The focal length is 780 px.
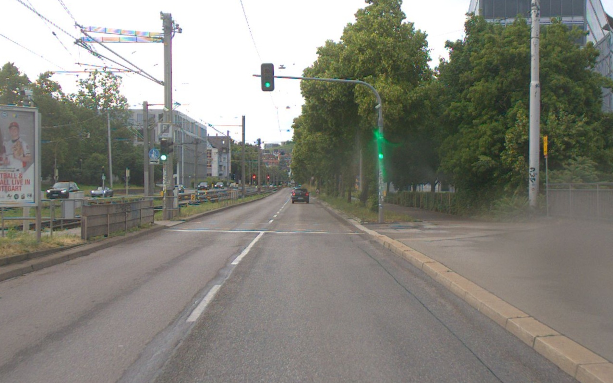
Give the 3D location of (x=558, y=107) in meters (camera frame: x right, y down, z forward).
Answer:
(10.17, -3.25, 31.09)

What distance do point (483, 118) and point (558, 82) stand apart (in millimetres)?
3371

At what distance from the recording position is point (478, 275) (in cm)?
1168

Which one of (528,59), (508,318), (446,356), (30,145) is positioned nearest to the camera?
(446,356)

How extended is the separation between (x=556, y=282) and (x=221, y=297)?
4.69m

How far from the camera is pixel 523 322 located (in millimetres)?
7845

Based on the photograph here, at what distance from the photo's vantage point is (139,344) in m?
7.22

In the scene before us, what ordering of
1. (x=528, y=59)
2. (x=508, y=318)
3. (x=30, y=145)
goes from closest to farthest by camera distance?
(x=508, y=318)
(x=30, y=145)
(x=528, y=59)

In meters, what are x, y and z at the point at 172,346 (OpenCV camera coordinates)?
(-1.23, 1.35, 7.15)

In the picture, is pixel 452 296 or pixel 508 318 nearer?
pixel 508 318

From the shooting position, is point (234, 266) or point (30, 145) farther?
point (30, 145)

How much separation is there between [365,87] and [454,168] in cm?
557

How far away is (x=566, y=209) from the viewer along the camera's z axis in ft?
87.1

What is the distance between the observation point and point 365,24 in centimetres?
3792

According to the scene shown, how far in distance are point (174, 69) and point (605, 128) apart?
18511 millimetres

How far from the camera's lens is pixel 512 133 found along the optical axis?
29387 mm

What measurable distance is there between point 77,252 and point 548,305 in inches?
400

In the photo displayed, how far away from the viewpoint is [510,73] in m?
32.3

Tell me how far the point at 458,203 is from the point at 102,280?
106ft

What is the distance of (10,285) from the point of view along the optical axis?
11347mm

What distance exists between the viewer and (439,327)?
326 inches

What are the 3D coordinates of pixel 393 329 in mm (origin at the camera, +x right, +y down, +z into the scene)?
(904, 1369, 8098)

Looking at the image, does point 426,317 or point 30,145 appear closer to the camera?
point 426,317
